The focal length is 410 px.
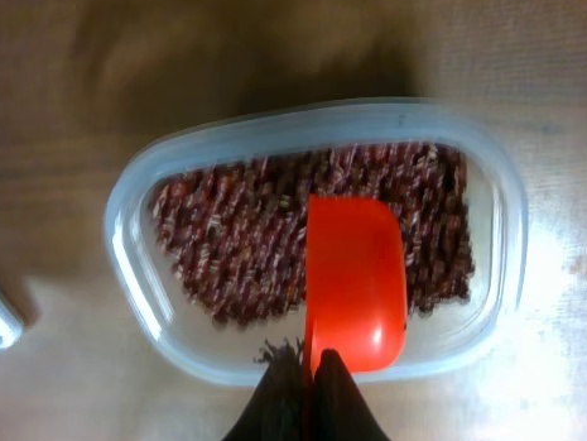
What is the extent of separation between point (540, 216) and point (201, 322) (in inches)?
7.46

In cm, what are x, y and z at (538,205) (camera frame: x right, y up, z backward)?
(13.3, 0.8, -21.4)

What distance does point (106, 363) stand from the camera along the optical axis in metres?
0.313

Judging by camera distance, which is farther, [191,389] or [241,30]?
[191,389]

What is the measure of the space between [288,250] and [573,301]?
0.181 meters

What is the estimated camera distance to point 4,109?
22.7cm

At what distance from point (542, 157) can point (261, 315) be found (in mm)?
165

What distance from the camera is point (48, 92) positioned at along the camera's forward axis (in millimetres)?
220

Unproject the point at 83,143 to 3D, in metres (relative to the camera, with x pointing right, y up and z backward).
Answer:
(-0.115, 0.042, -0.230)

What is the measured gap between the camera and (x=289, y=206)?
184 mm

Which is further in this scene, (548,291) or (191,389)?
(191,389)

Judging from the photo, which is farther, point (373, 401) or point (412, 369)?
point (373, 401)

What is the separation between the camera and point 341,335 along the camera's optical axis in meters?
0.104

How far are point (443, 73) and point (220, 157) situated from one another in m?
0.118

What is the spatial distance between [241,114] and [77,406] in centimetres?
28.6

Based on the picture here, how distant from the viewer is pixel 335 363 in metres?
0.082

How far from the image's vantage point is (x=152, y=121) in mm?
220

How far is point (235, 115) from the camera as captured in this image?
213 mm

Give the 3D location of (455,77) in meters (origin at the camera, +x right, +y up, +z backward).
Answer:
(0.077, 0.068, -0.191)

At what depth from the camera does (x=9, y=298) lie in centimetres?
29.3

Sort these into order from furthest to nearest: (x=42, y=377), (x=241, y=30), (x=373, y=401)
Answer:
(x=42, y=377) > (x=373, y=401) > (x=241, y=30)

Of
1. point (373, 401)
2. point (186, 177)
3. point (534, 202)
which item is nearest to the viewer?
point (186, 177)

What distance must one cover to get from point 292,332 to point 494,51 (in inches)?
6.62
